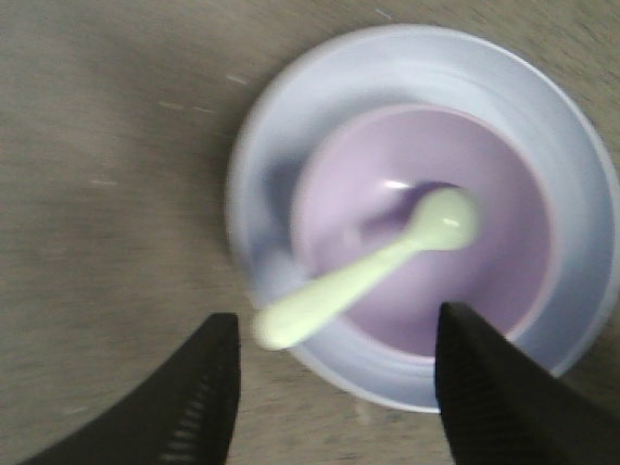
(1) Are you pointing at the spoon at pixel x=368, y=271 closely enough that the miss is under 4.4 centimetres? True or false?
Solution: false
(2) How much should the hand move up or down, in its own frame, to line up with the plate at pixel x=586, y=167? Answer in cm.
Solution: The gripper's vertical error to the plate at pixel x=586, y=167, expressed in its own frame, is 2.3 centimetres down.
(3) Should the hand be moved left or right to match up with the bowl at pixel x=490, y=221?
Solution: Should be right.
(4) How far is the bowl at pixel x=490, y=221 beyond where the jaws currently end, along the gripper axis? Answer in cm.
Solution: 17.6 centimetres.
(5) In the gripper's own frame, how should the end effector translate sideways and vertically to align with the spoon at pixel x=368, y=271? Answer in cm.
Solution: Move the gripper 1.8 centimetres right and 5.7 centimetres down.
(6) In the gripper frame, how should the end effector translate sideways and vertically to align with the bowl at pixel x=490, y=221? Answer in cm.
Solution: The in-plane displacement from the gripper axis to the bowl at pixel x=490, y=221 amounts to 9.0 centimetres right and 4.9 centimetres down.
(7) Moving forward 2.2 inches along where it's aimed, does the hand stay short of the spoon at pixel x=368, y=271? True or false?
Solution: true
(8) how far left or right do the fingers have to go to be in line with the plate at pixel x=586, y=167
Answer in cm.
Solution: From here, 14.6 centimetres right.
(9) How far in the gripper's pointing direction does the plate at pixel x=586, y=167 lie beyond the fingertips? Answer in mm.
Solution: 192 millimetres.
